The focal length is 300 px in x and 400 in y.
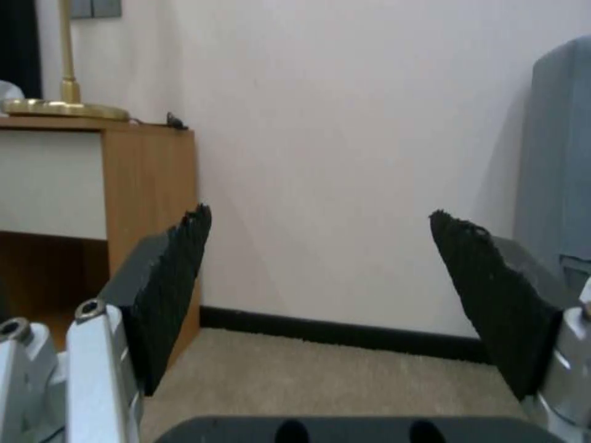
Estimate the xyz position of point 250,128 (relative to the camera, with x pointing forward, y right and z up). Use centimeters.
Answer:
(82.5, -12.4, 19.7)

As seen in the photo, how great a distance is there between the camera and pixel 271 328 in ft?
2.86

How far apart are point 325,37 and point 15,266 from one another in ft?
2.89

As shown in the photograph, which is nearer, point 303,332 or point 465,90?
point 465,90

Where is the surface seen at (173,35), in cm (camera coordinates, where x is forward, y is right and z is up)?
(83.4, -34.2, 39.6)

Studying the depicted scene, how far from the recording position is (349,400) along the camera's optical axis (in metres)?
0.66

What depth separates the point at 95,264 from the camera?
902mm

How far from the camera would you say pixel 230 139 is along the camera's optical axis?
0.84 m

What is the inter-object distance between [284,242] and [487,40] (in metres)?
0.63

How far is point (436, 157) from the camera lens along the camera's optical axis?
0.75 m

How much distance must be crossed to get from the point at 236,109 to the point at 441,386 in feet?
2.44

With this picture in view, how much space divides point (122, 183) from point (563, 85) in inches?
34.08

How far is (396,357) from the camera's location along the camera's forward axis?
0.80 m

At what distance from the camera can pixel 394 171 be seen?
0.77m

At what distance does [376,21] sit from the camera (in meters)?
0.74

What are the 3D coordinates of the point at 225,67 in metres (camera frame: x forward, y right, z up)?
(0.819, -0.194, 0.322)

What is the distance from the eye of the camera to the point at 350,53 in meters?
0.76

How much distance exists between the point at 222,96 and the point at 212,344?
1.701ft

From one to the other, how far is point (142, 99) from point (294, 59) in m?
0.46

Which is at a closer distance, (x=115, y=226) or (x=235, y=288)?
(x=115, y=226)

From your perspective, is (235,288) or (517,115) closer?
(517,115)
